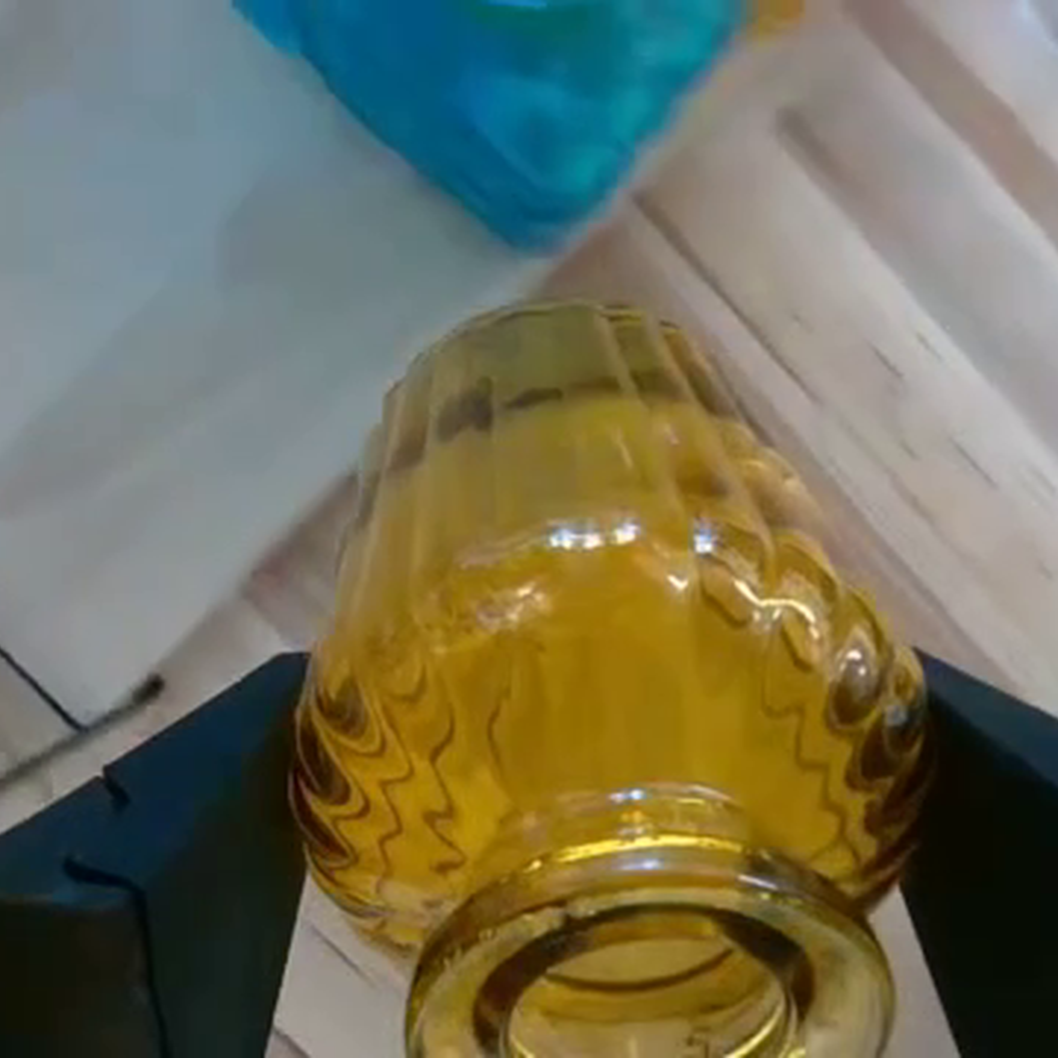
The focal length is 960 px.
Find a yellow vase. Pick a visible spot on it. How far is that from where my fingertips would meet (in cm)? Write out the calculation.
Where the fingertips would meet: at (589, 692), depth ≈ 10.9 cm
Yellow vase: at (609, 774), depth ≈ 7.4 cm
Ahead = object depth − fingertip depth = 7.4 − 10.9 = -3.5 cm
Right of the fingertips ≈ -0.2 cm
Down from the fingertips ≈ 0.0 cm
Distance = √(ahead² + right² + down²) = √((-3.5)² + (-0.2)² + 0.0²) = 3.5 cm
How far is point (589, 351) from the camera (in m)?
0.110
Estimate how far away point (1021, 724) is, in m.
0.084
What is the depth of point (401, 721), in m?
0.076
